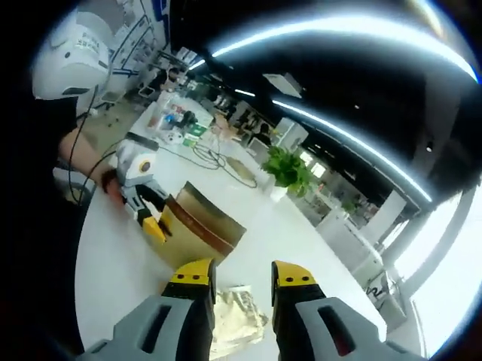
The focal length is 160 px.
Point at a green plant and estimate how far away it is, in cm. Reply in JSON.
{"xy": [290, 172], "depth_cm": 86.4}
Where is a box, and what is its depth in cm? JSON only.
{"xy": [205, 232], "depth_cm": 21.5}
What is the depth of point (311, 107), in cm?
405.1
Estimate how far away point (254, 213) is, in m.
0.687
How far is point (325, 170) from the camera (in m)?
5.329
